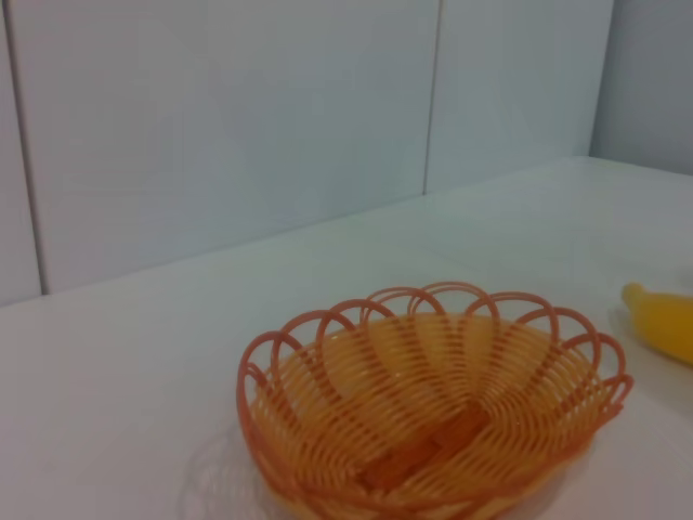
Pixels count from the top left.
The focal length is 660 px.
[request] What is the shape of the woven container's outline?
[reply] Oval with a looped rim
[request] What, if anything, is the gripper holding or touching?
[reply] No gripper is visible in the photo, and nothing is seen being held.
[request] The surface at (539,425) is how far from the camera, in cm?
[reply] About 29.4 cm
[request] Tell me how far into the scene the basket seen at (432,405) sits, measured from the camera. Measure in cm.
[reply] About 30.9 cm
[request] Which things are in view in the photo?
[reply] A woven basket and part of a yellow banana-like object are on a white surface in front of pale wall panels.
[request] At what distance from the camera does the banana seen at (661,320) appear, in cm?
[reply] About 38.2 cm
